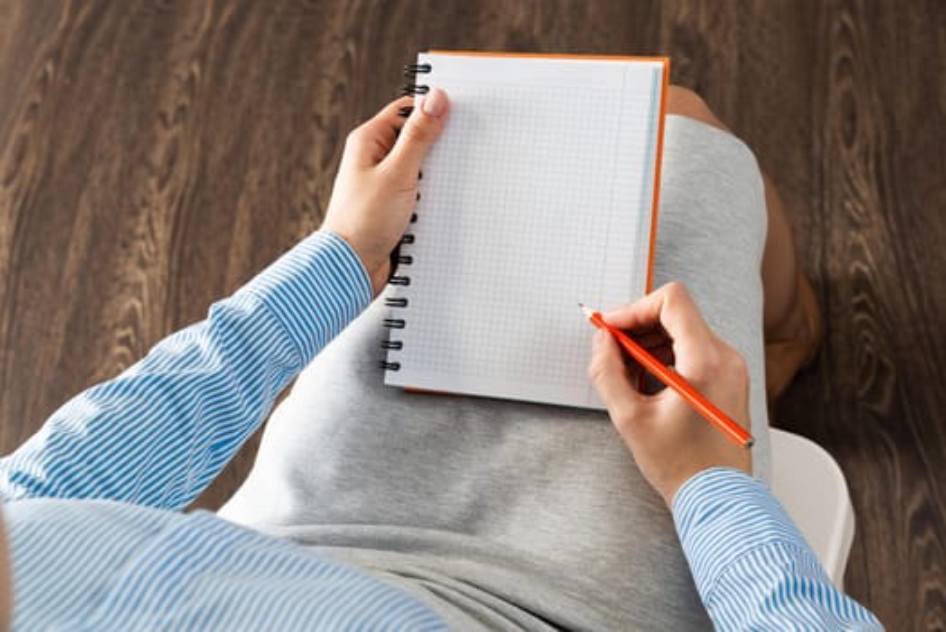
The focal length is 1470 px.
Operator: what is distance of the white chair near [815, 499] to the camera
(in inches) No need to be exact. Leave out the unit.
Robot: 38
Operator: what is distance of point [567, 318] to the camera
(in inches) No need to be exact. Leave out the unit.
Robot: 35
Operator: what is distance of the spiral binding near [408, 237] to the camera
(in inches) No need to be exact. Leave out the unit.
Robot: 36
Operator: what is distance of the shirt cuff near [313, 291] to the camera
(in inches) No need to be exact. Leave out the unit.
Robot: 35
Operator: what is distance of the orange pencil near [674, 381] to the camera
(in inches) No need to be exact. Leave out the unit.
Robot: 32
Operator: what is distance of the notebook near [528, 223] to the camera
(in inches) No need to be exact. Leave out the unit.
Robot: 35
